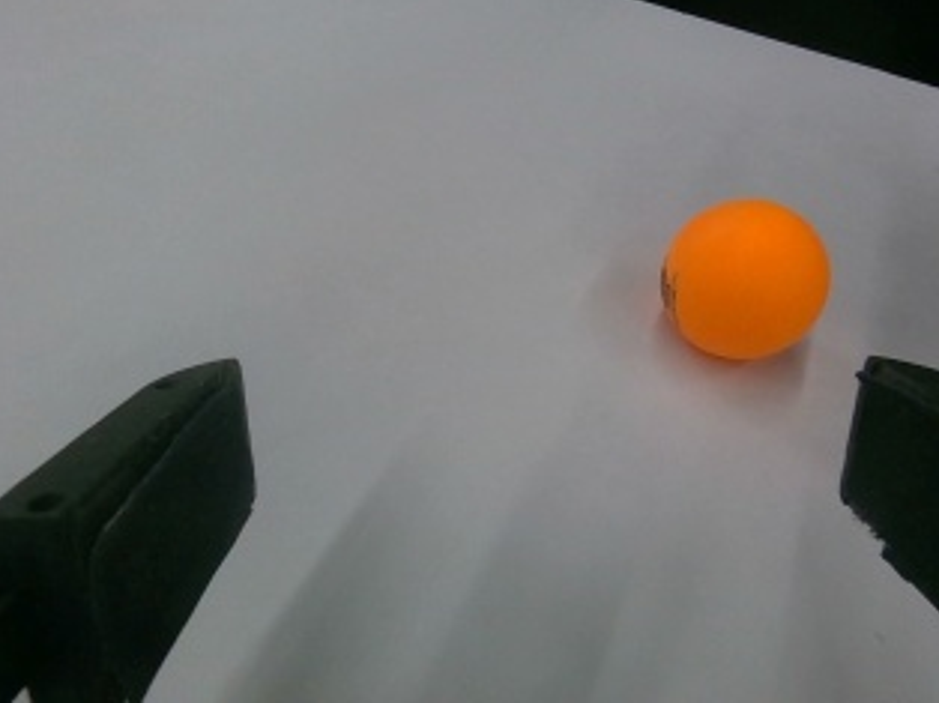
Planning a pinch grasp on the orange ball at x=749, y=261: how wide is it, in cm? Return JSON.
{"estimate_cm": 3.9}

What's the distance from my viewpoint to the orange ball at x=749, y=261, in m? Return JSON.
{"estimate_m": 0.149}

